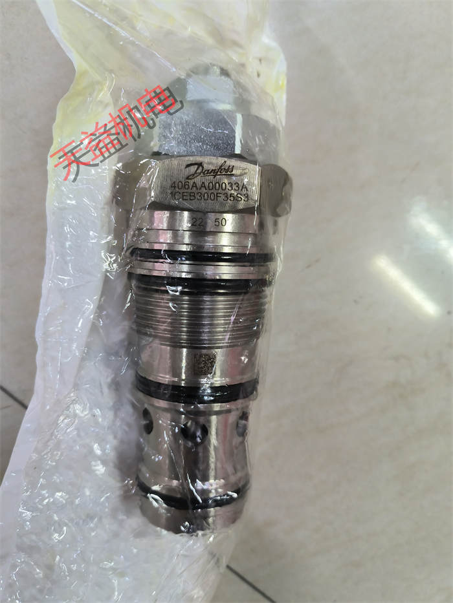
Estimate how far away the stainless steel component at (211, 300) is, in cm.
13.9
